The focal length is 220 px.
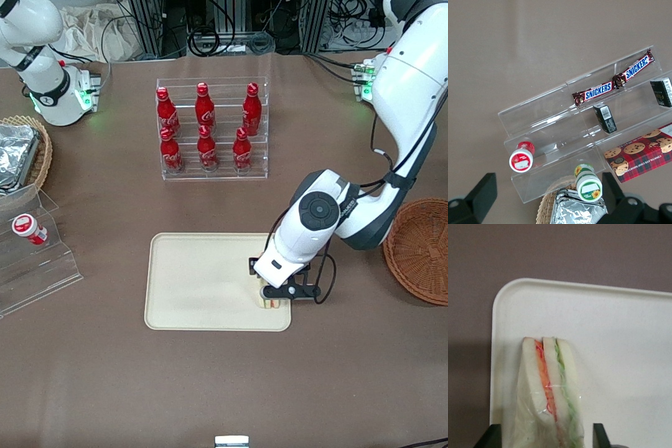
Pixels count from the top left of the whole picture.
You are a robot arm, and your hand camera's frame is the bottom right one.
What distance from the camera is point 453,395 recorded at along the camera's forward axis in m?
0.237

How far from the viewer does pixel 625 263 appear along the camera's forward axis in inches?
10.02

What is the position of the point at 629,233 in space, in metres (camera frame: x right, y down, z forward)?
(0.081, -0.120, 0.254)

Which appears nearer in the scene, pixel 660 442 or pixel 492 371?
pixel 492 371

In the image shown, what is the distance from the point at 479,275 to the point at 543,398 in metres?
0.144

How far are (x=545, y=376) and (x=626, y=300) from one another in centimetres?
13.3

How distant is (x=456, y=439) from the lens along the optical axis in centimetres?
23.8

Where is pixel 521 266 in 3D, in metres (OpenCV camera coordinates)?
(-0.041, -0.074, 0.241)

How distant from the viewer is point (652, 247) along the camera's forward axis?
25.8cm

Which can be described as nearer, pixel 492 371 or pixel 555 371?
pixel 555 371

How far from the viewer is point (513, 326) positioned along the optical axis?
240 mm

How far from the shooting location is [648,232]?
0.844 feet

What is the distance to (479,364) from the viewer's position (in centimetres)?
23.9

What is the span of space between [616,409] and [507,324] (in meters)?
0.161

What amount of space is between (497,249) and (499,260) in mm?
11

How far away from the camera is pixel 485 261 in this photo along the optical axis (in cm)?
23.7

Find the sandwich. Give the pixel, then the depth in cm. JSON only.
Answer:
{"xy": [551, 405], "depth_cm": 18.2}

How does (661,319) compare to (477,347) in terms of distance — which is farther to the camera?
(661,319)
